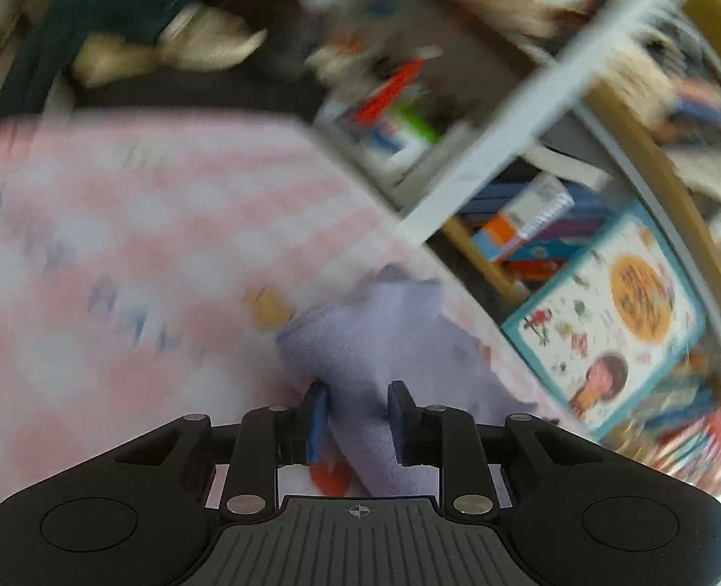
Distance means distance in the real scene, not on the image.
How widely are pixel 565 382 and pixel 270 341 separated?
0.426 m

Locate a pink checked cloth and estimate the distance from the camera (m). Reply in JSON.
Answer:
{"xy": [101, 230], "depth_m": 0.165}

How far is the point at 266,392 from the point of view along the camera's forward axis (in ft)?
0.590

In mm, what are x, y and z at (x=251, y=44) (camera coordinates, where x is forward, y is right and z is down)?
(329, -112, -256)

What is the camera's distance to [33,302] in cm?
11.7

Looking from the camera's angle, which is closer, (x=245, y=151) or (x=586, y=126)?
(x=245, y=151)

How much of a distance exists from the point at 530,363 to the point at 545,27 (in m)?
0.451

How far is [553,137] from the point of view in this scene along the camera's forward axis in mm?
604

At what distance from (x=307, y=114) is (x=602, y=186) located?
0.434m

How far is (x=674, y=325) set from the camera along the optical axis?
17.10 inches

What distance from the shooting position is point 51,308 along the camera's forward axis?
4.84 inches

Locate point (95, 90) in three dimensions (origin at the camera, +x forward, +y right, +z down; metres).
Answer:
(0.220, -0.208, -0.160)

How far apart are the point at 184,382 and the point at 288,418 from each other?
0.252ft

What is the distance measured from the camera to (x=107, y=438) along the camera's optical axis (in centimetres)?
11.2

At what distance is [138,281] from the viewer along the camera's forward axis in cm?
16.5

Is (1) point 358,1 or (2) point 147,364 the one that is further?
(1) point 358,1

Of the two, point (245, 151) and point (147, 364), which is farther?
point (245, 151)

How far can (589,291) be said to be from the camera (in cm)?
45.5
